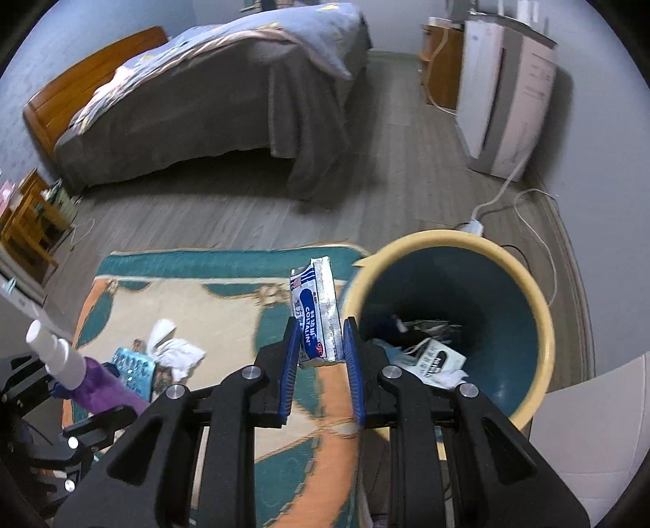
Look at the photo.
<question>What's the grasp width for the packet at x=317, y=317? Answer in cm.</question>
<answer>Approx. 2.3 cm</answer>
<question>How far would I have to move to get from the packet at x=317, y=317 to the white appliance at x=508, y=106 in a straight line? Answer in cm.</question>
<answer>Approx. 87.0 cm</answer>
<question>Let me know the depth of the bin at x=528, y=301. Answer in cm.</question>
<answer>Approx. 22.8 cm</answer>
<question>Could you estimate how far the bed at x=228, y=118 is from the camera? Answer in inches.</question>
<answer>Approx. 23.3 in</answer>
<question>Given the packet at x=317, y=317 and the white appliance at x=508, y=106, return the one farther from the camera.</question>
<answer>The white appliance</answer>
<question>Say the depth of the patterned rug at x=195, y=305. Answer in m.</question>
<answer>Approx. 0.301 m</answer>
